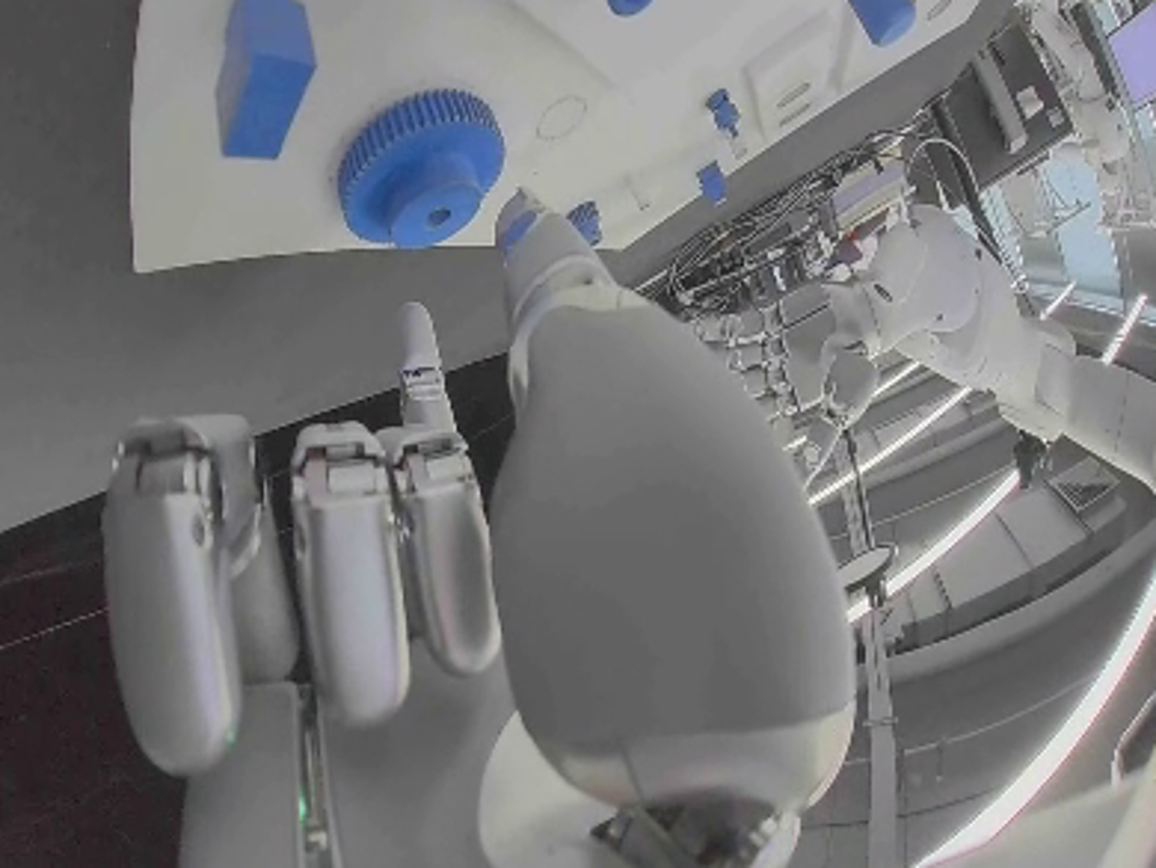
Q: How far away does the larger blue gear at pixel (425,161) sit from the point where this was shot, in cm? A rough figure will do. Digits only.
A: 12
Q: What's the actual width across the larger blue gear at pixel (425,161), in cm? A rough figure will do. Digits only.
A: 5
